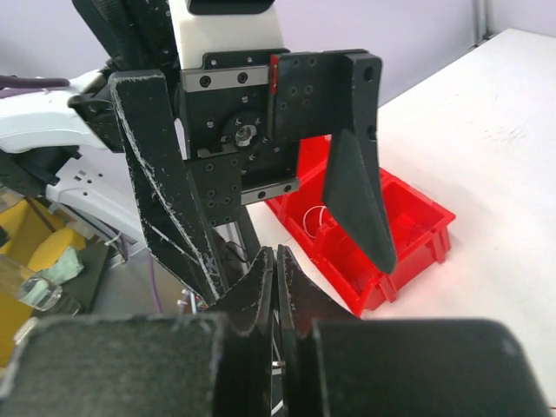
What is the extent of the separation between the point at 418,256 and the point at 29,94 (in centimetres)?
47.6

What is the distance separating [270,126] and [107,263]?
31.56 inches

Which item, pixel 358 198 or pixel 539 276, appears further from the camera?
pixel 539 276

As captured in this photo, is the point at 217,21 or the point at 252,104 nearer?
the point at 217,21

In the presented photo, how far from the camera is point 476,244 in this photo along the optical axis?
46.9cm

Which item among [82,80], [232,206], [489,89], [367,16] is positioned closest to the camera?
[232,206]

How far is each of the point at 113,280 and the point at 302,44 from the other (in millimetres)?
690

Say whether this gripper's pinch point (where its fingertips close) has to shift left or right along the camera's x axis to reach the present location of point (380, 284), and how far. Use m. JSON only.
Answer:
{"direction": "right", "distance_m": 0.129}

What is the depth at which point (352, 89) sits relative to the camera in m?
0.185

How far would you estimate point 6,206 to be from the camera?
2.817 m

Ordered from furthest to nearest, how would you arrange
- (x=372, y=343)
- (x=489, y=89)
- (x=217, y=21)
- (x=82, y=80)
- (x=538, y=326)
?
1. (x=489, y=89)
2. (x=538, y=326)
3. (x=82, y=80)
4. (x=217, y=21)
5. (x=372, y=343)

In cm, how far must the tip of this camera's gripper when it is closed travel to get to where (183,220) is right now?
4.5

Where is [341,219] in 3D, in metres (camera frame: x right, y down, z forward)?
(0.041, 0.004, 0.221)

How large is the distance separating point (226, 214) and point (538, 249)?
425 mm

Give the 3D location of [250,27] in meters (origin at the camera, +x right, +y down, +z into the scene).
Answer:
(-0.014, -0.094, 0.171)

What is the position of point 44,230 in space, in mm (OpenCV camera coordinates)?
(-1809, 135, 2591)

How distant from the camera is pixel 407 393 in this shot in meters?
0.029

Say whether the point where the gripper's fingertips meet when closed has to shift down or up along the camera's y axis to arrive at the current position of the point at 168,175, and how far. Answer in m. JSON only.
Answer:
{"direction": "up", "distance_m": 0.035}

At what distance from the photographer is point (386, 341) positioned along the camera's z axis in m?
0.032

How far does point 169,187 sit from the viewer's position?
0.501 feet

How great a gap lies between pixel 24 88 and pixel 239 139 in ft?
0.948

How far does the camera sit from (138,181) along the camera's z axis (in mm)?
164

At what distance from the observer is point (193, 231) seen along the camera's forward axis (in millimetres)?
157

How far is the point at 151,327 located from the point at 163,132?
0.129 m

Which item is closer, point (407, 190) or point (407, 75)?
point (407, 190)

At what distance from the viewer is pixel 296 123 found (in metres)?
0.200

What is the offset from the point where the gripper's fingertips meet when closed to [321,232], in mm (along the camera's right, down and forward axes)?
(65, 11, 357)
